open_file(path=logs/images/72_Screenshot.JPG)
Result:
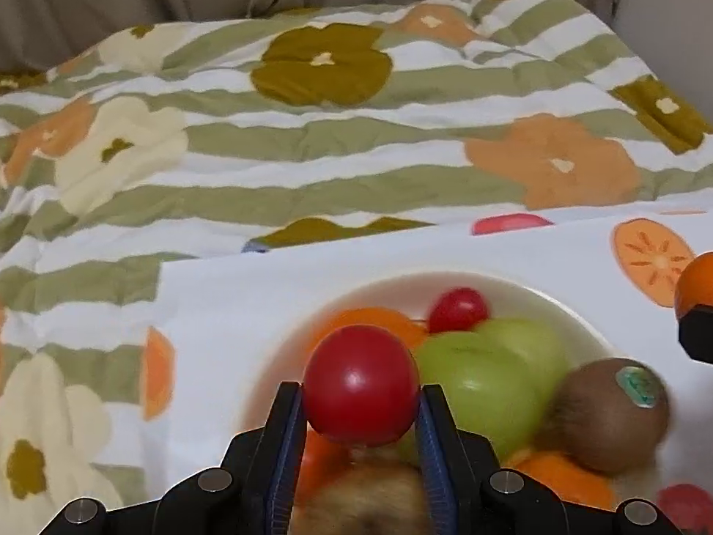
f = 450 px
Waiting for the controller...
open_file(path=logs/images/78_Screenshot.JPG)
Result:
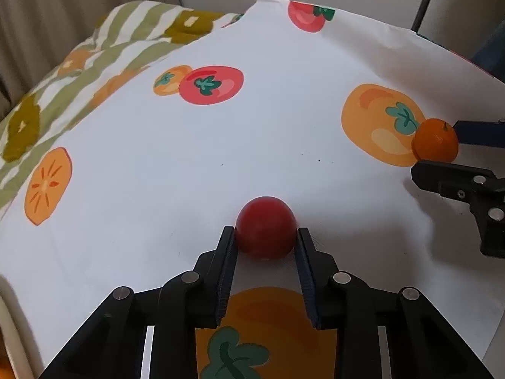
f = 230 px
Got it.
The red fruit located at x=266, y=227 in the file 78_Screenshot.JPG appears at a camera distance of 106 millimeters.
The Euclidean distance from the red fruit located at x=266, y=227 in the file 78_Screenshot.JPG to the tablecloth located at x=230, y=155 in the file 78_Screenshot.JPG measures 67 millimeters.
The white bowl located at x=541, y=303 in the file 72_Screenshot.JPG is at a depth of 224 millimeters.
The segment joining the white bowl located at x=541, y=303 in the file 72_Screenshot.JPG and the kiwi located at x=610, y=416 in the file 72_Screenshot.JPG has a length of 90 millimeters.
